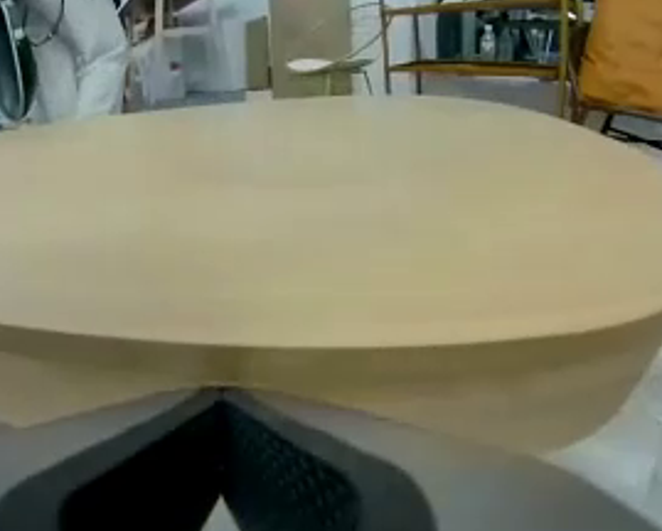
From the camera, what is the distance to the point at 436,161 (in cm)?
24.0

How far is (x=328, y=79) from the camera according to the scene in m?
1.471

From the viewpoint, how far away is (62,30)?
898 mm

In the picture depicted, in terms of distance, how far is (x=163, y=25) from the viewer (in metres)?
1.871

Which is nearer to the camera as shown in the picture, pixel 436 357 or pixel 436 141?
pixel 436 357

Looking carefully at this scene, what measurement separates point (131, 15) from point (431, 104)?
3.052 m

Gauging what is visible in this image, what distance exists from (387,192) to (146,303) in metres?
0.131

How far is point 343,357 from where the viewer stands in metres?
0.102

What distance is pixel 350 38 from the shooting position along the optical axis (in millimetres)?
1727

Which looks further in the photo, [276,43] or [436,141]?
[276,43]

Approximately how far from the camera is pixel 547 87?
1.305 meters

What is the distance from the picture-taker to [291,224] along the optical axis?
0.162m

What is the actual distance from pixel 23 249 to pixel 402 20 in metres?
1.771

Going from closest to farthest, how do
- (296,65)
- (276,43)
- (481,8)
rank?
(481,8), (296,65), (276,43)

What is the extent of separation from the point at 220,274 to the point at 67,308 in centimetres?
5.6

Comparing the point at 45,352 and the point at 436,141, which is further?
the point at 436,141

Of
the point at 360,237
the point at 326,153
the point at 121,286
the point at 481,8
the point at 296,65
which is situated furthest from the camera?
the point at 296,65

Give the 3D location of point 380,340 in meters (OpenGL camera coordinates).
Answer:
(0.013, -0.020, -0.104)

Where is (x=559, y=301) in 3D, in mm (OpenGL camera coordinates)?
(72, -13, -117)

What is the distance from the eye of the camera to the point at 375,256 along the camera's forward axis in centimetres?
14.0

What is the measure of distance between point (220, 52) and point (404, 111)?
233.5 centimetres

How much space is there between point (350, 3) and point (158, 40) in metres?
1.223

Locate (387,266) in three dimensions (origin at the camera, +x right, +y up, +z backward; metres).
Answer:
(0.020, -0.001, -0.134)
